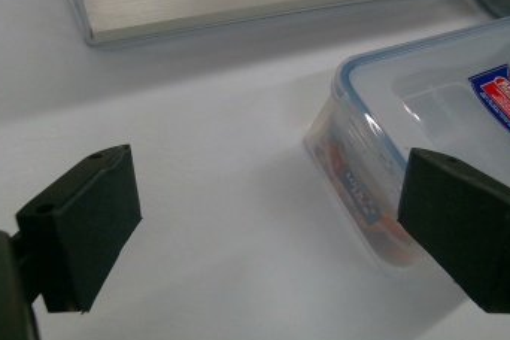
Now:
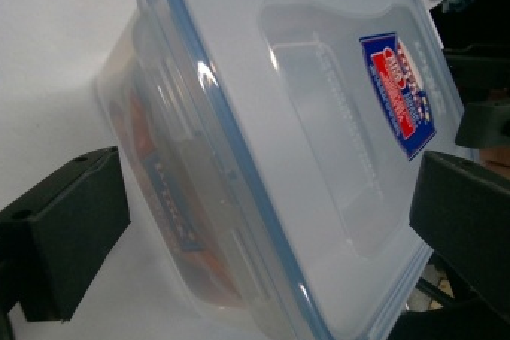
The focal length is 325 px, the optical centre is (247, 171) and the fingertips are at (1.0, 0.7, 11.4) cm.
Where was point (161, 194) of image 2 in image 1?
[352, 191]
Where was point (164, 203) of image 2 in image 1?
[354, 196]
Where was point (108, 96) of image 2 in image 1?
[313, 145]
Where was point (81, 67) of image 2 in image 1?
[295, 134]
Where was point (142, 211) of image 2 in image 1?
[337, 209]
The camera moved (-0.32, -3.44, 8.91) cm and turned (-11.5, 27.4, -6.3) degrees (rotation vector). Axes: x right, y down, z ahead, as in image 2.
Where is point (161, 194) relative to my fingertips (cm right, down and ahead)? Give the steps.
Same point in image 1: (352, 191)
Lens distortion: small
Without the rotation = (352, 191) rotated by (11.5, -27.4, 6.3) degrees = (193, 127)
Disparity in y = 127 − 194 = -67 px
Pixels from centre = 127 − 171 = -44 px
Depth = (focal length × move down − pixels from centre × move ahead) ÷ disparity = (325 × (-3.44) − (-44) × 8.91) ÷ (-67) = (-1118 − (-392.04)) ÷ (-67) = -725.96 ÷ (-67) = 10.8 cm
Right of the camera = (x − centre x) × depth ÷ focal length = (161 − 247) × 10.8 ÷ 325 = -2.9 cm
Down from the camera = (y − centre y) × depth ÷ focal length = (194 − 171) × 10.8 ÷ 325 = 0.8 cm
Offset = (right, down, depth) − fingertips = (-2.9, 0.8, 10.8) − (1.0, 0.7, 11.4) = (-3.9, 0.1, -0.6) cm
Would closing now pinch that exact spot? maybe
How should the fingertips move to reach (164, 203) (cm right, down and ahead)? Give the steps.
Same point in image 1: (354, 196)
Lens distortion: small
Without the rotation = (354, 196) rotated by (11.5, -27.4, 6.3) degrees = (195, 132)
Disparity in y = 132 − 203 = -71 px
Pixels from centre = 132 − 171 = -39 px
Depth = (focal length × move down − pixels from centre × move ahead) ÷ disparity = (325 × (-3.44) − (-39) × 8.91) ÷ (-71) = (-1118 − (-347.49)) ÷ (-71) = -770.51 ÷ (-71) = 10.9 cm
Right of the camera = (x − centre x) × depth ÷ focal length = (164 − 247) × 10.9 ÷ 325 = -2.8 cm
Down from the camera = (y − centre y) × depth ÷ focal length = (203 − 171) × 10.9 ÷ 325 = 1.1 cm
Offset = (right, down, depth) − fingertips = (-2.8, 1.1, 10.9) − (1.0, 0.7, 11.4) = (-3.8, 0.4, -0.5) cm
Would closing now pinch that exact spot? maybe
